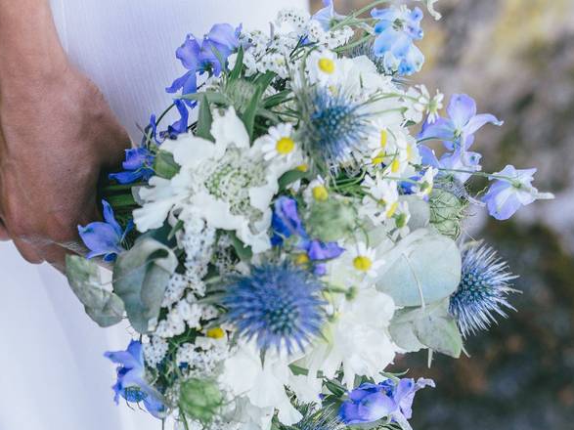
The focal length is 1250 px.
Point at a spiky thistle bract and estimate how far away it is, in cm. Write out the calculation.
Position in the image: (481, 290)
Opposite edges: (473, 333), (489, 247)
Span in the image = sqrt((489 - 473)**2 + (333 - 247)**2) = 87 px
Physical span ~ 4.8 cm
Distance = focal length * physical span / span in the image = 1250 * 4.8 / 87 = 69.0 cm
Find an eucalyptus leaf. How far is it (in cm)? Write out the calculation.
Position in the image: (143, 279)
Opposite edges: (136, 329), (150, 236)
Span in the image = sqrt((150 - 136)**2 + (329 - 236)**2) = 94 px
Physical span ~ 4.6 cm
Distance = focal length * physical span / span in the image = 1250 * 4.6 / 94 = 61.2 cm
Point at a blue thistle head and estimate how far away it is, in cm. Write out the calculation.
Position in the image: (275, 306)
Opposite edges: (222, 298), (325, 313)
Span in the image = sqrt((325 - 222)**2 + (313 - 298)**2) = 104 px
Physical span ~ 5.0 cm
Distance = focal length * physical span / span in the image = 1250 * 5.0 / 104 = 60.1 cm
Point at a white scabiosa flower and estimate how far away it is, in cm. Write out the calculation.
Position in the image: (215, 183)
Opposite edges: (141, 196), (289, 167)
Span in the image = sqrt((289 - 141)**2 + (196 - 167)**2) = 151 px
Physical span ~ 7.4 cm
Distance = focal length * physical span / span in the image = 1250 * 7.4 / 151 = 61.3 cm
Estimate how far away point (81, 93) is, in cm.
73.6
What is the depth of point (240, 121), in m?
0.61
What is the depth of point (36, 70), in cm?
71.5
